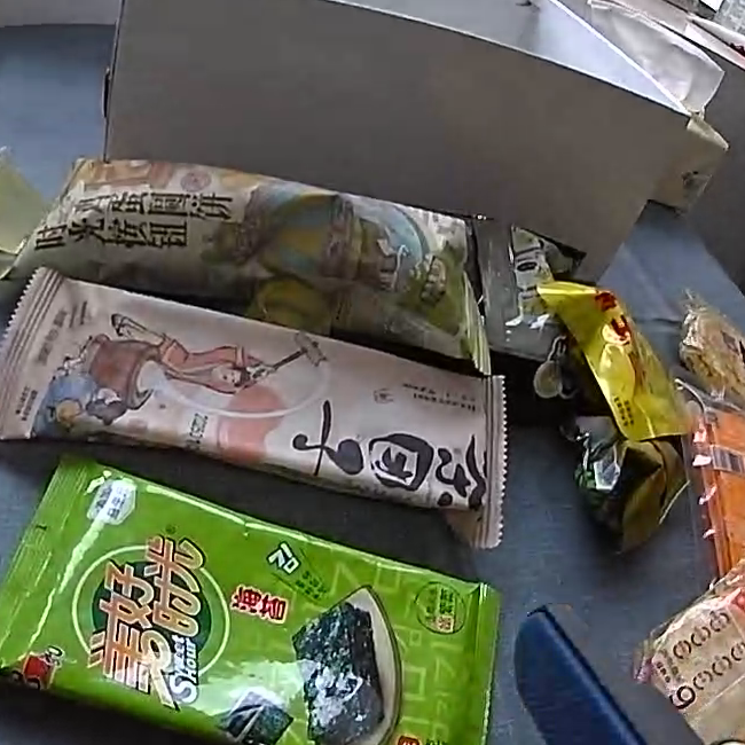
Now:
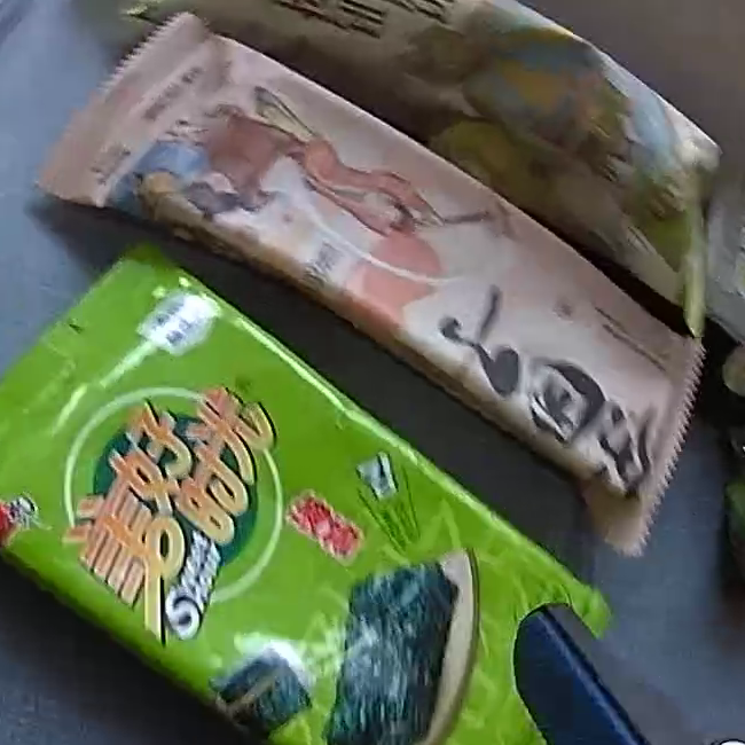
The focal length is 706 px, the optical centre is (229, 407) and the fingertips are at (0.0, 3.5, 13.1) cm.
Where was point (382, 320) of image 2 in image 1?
[250, 453]
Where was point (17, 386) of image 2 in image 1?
[17, 579]
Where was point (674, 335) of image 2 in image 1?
[474, 380]
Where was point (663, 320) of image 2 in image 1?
[461, 372]
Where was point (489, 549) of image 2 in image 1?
[381, 581]
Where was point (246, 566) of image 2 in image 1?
[215, 646]
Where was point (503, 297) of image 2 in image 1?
[333, 405]
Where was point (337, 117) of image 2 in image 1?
[174, 317]
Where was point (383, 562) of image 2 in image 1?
[308, 614]
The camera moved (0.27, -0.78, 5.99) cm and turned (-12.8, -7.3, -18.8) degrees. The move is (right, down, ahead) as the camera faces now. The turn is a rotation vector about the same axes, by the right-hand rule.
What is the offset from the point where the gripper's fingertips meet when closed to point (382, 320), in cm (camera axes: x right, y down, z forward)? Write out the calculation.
Same point in image 1: (250, 453)
Lens distortion: too large to triangulate
Estimated depth ≈ 15.1 cm
Right of the camera = (x - centre x) · depth / focal length = (382 - 229) · 15.1 / 706 = 3.3 cm
Down from the camera = (y - centre y) · depth / focal length = (320 - 407) · 15.1 / 706 = -1.9 cm
From the fingertips = (right, down, depth) - fingertips = (3.3, -1.9, 15.1) - (0.0, 3.5, 13.1) = (3.3, -5.4, 2.0) cm
Would closing now pinch that exact spot? no
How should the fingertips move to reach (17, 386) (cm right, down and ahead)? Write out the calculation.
Same point in image 1: (17, 579)
Lens distortion: too large to triangulate
Estimated depth ≈ 13.8 cm
Right of the camera ≈ -4.3 cm
Down from the camera ≈ -0.4 cm
From the fingertips = (right, down, depth) - fingertips = (-4.3, -0.4, 13.8) - (0.0, 3.5, 13.1) = (-4.3, -3.9, 0.7) cm
Would closing now pinch that exact spot? no
